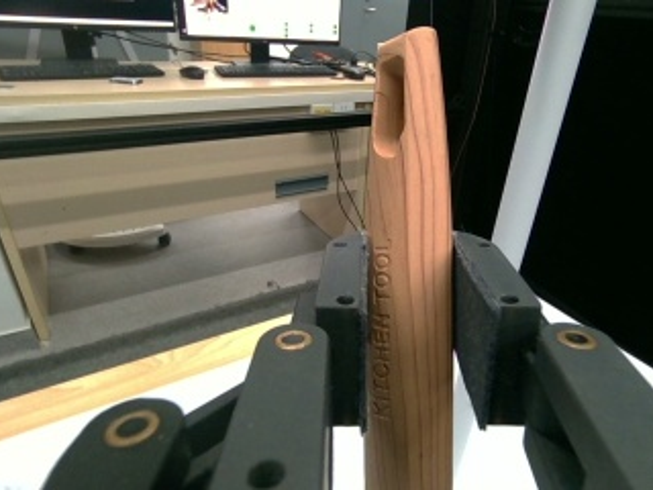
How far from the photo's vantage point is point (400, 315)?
9.1cm

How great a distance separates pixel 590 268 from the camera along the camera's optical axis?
1.235m

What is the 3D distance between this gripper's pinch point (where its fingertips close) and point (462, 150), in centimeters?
153.6

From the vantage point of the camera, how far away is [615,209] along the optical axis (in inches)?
44.24

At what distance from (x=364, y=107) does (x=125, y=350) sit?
1.098 metres

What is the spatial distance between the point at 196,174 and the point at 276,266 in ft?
1.765

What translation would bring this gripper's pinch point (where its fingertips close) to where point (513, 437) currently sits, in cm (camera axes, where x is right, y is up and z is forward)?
(16.0, -17.7, 29.5)

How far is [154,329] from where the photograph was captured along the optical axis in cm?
147.3

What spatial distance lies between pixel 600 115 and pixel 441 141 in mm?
1267

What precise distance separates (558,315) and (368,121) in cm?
80.6

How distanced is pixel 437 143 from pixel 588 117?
4.228ft

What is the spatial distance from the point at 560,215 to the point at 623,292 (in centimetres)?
28.2

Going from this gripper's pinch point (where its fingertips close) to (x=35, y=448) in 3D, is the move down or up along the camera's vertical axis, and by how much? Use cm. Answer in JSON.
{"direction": "down", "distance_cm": 17.4}

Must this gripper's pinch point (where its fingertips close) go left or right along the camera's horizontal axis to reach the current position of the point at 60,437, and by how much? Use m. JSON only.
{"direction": "left", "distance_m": 0.261}

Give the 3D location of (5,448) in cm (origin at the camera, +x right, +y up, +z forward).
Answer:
(-28.3, -18.0, 41.3)

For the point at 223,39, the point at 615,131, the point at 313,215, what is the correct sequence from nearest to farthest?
the point at 615,131
the point at 223,39
the point at 313,215

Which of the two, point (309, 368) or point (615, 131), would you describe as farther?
point (615, 131)

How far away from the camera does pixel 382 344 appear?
0.093 m

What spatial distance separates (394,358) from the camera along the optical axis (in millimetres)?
92

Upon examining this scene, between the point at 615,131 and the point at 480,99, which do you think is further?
the point at 480,99

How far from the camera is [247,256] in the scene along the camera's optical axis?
6.128 feet

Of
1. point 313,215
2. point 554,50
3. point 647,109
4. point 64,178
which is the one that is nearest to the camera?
point 554,50

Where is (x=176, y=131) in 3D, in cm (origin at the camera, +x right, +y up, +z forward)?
(-33.2, 25.3, 101.5)

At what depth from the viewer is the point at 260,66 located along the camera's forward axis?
1.625 meters

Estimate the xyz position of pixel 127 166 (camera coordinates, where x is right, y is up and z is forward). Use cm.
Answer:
(-56.9, 22.6, 132.1)

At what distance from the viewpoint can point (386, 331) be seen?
0.092m

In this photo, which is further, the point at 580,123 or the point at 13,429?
the point at 580,123
